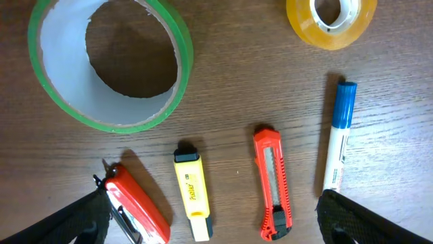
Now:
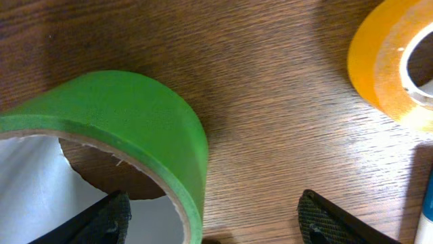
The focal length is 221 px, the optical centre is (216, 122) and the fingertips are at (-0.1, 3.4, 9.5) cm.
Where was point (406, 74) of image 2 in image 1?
[314, 9]
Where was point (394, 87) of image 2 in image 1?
[307, 15]
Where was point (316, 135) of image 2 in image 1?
[266, 56]
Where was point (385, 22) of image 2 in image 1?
out of view
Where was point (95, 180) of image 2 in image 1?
[108, 81]
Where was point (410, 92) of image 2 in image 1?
[319, 24]
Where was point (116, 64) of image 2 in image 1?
out of view
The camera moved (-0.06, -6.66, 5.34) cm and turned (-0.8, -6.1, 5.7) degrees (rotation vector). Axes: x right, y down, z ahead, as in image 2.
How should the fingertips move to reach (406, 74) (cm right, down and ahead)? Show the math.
Same point in image 1: (314, 9)
Lens distortion: small
With the camera's turn undone = (314, 9) rotated by (0.8, 6.1, -5.7) degrees = (332, -12)
Shift in y = -12 - 74 = -86 px
Pixels from centre = -12 - 122 = -134 px
Depth = (focal length * move down - pixels from centre * move ahead) / shift = (221 * (-6.66) - (-134) * 5.34) / (-86) = (-1471.86 - (-715.56)) / (-86) = -756.3 / (-86) = 8.8 cm
Right of the camera = (x - centre x) * depth / focal length = (406 - 216) * 8.8 / 221 = 7.6 cm
Down from the camera = (y - centre y) * depth / focal length = (74 - 122) * 8.8 / 221 = -1.9 cm
From the fingertips = (right, down, depth) - fingertips = (7.6, -1.9, 8.8) - (-0.1, 3.4, 9.5) = (7.7, -5.3, -0.7) cm
Would the fingertips close on that exact spot? no
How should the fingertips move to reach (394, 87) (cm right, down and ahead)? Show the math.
Same point in image 1: (307, 15)
Lens distortion: small
With the camera's turn undone = (307, 15) rotated by (0.8, 6.1, -5.7) degrees = (324, -4)
Shift in y = -4 - 87 = -91 px
Pixels from centre = -4 - 122 = -126 px
Depth = (focal length * move down - pixels from centre * move ahead) / shift = (221 * (-6.66) - (-126) * 5.34) / (-91) = (-1471.86 - (-672.84)) / (-91) = -799.02 / (-91) = 8.8 cm
Right of the camera = (x - centre x) * depth / focal length = (394 - 216) * 8.8 / 221 = 7.1 cm
Down from the camera = (y - centre y) * depth / focal length = (87 - 122) * 8.8 / 221 = -1.4 cm
From the fingertips = (right, down, depth) - fingertips = (7.1, -1.4, 8.8) - (-0.1, 3.4, 9.5) = (7.2, -4.8, -0.7) cm
Would the fingertips close on that exact spot? no
